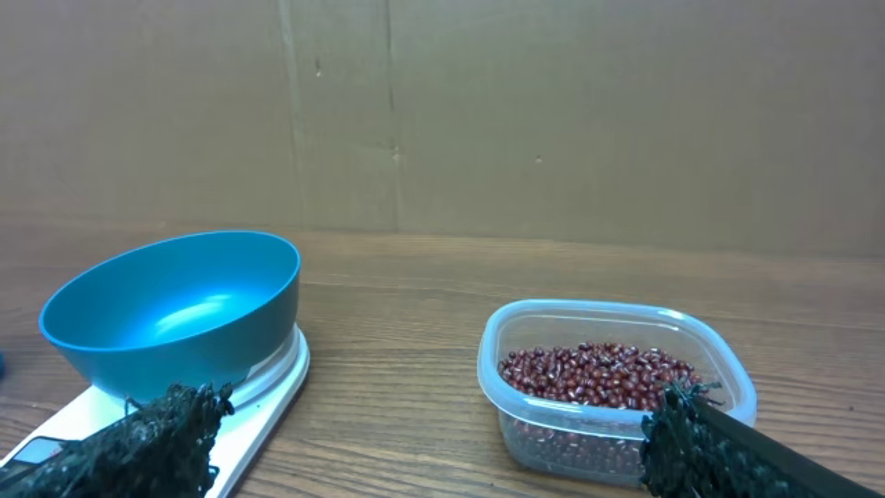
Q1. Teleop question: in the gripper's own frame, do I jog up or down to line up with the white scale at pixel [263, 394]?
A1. Down

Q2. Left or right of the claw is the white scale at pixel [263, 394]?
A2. Left

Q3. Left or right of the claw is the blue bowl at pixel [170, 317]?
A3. Left

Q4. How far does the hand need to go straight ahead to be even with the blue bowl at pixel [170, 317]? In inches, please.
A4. 9.7 in

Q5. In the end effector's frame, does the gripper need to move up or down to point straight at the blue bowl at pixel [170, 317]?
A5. Down

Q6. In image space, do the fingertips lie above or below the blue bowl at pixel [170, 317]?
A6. Below

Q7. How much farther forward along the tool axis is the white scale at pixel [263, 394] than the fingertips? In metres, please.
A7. 0.177 m

